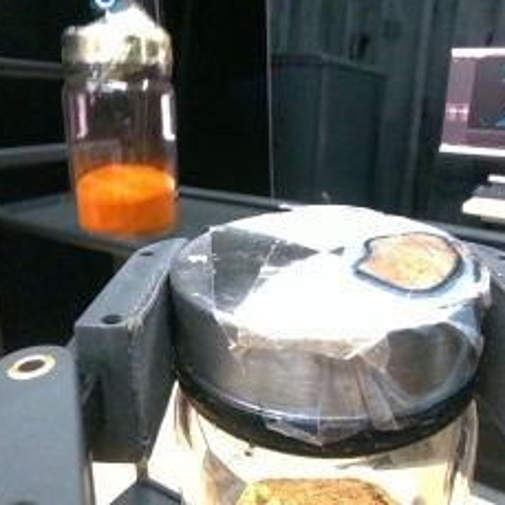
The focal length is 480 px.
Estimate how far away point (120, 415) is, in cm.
7.5
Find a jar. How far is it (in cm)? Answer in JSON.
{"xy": [120, 129], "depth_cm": 24.0}
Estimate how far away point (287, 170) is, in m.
1.785
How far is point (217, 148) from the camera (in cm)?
138.8
